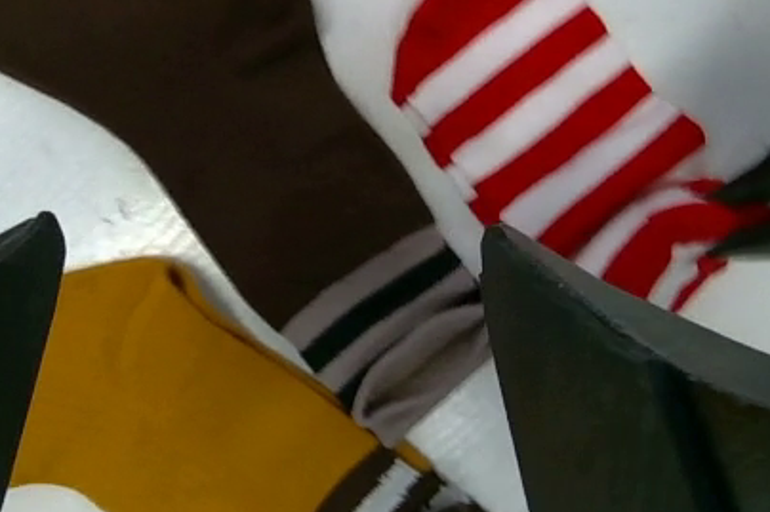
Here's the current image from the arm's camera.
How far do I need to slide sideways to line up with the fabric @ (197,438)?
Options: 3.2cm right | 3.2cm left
3.2cm left
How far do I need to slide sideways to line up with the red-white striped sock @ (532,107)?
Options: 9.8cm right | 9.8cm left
9.8cm right
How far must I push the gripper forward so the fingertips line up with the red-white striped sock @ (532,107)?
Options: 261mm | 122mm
122mm
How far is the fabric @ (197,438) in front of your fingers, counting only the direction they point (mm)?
12mm
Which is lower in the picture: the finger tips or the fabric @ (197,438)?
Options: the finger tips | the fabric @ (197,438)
the fabric @ (197,438)
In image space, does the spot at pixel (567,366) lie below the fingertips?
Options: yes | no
yes
